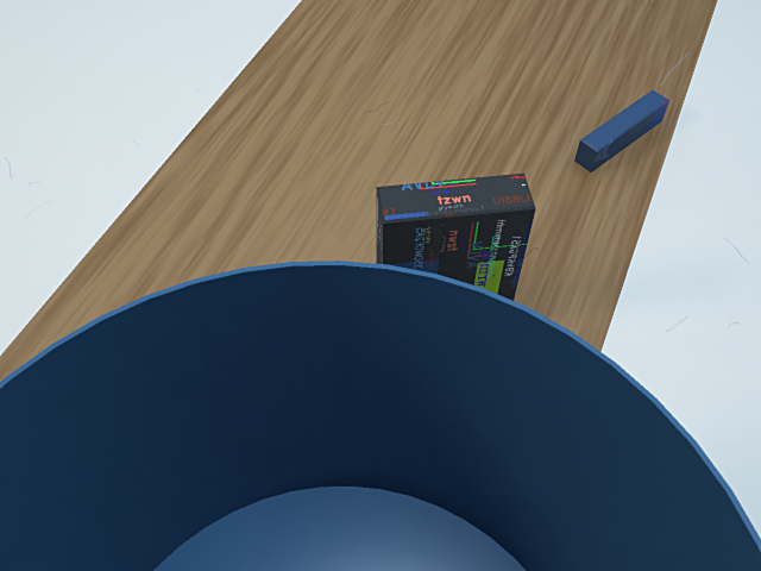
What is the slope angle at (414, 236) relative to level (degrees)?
90

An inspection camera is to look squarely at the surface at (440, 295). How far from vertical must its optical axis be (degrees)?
88

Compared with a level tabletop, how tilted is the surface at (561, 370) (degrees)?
88

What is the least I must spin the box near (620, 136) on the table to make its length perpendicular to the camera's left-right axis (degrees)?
49

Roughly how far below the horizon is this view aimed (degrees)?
54

